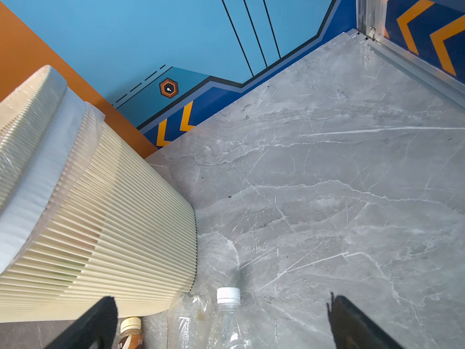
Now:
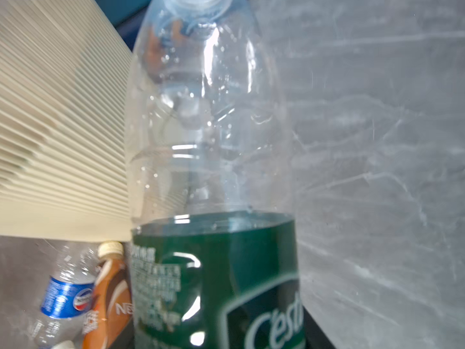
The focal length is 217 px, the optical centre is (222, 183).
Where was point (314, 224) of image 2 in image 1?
[303, 301]
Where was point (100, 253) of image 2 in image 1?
[122, 329]
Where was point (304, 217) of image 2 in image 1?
[295, 293]
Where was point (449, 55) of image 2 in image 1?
[401, 146]
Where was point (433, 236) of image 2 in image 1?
[406, 314]
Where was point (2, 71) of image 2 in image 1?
[67, 225]
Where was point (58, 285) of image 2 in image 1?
out of view
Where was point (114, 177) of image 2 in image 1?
[134, 272]
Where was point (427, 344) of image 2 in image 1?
out of view
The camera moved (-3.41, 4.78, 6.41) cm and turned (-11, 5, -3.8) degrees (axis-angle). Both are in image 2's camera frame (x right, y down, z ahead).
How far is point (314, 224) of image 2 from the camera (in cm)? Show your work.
In image 1: (303, 301)
Lens distortion: small, but non-square pixels can throw off triangulation
Depth ~ 25.1 cm
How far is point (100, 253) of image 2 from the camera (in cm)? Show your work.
In image 1: (122, 329)
Lens distortion: small, but non-square pixels can throw off triangulation
Depth ~ 31.6 cm
